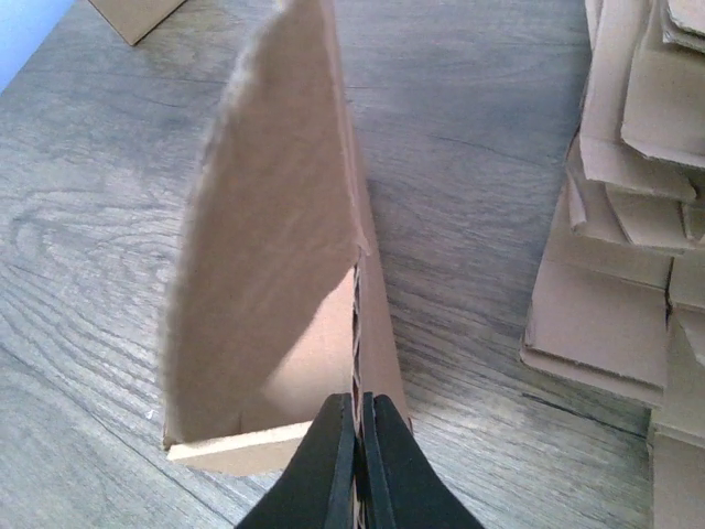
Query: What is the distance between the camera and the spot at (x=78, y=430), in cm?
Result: It's about 29.1 cm away.
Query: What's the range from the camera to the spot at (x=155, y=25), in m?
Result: Looks like 0.486 m.
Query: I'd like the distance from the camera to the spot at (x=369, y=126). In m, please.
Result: That's 0.317 m.
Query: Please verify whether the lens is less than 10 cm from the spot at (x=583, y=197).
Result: No
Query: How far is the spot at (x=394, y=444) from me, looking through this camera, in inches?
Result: 2.7 in from the camera.
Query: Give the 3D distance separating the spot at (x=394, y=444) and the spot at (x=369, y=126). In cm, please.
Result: Around 28.1 cm.
